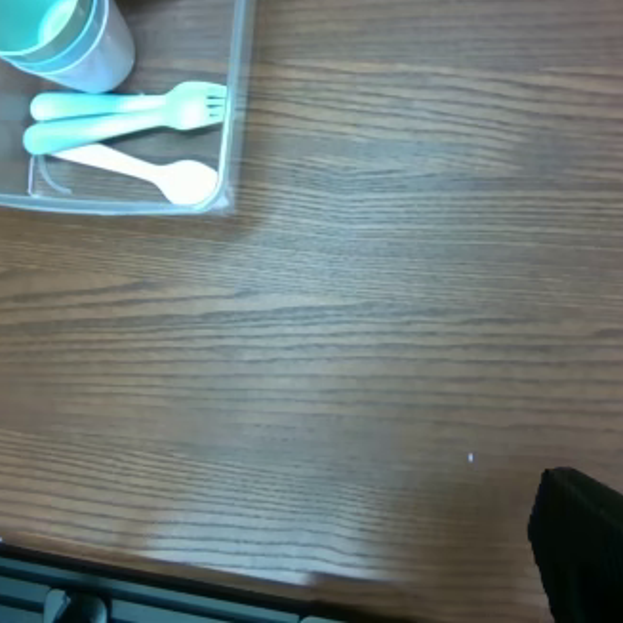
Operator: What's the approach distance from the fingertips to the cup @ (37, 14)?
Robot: 347mm.
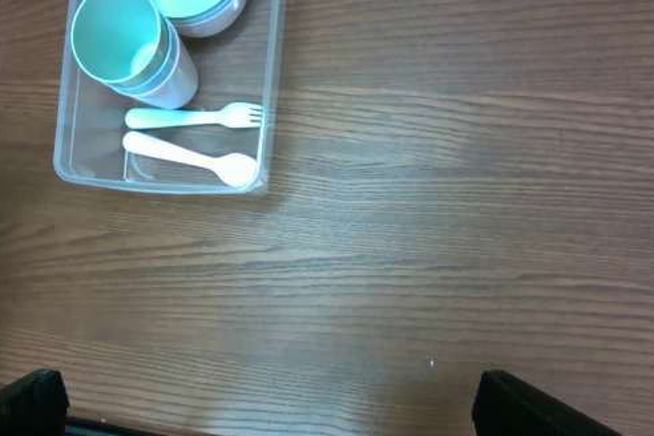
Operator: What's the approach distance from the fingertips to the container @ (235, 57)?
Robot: 411mm.
